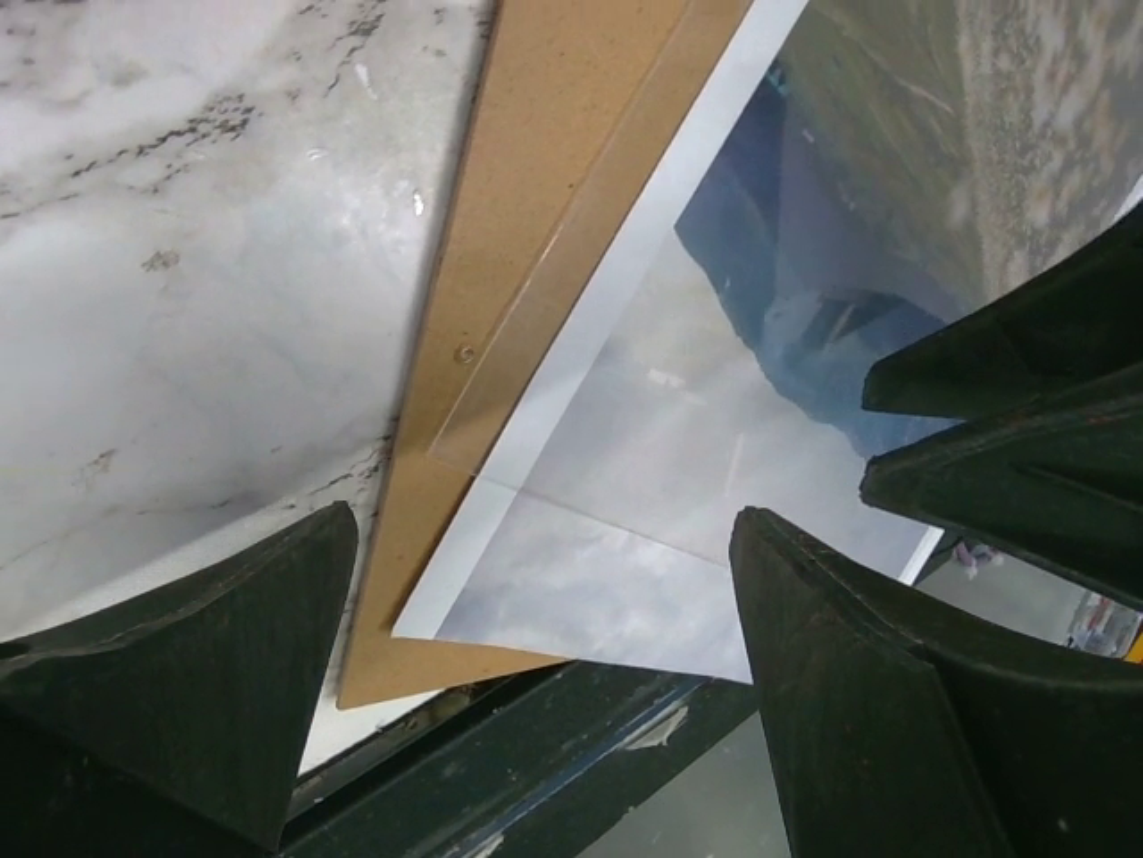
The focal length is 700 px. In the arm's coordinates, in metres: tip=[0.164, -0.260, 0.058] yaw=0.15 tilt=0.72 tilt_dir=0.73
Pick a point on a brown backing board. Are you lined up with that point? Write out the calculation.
Brown backing board: at (549, 183)
Going straight down, the gripper lands at: (456, 449)
Error right in the image ≈ 0.029 m
Error up in the image ≈ 0.062 m
Image right, in the arm's axes = (cos(yaw), sin(yaw)) = (cos(0.15), sin(0.15)) = (0.989, 0.149)
Image up, in the arm's axes = (-sin(yaw), cos(yaw)) = (-0.149, 0.989)
Move = error right * image right + error up * image up = 0.029 * (0.989, 0.149) + 0.062 * (-0.149, 0.989) = (0.019, 0.066) m
Target = tip + move = (0.164, -0.260) + (0.019, 0.066) = (0.183, -0.194) m
Length of the move = sqrt(0.019^2 + 0.066^2) = 0.069 m
Lined up (within 0.02 m)? 0.069 >= 0.02, so no
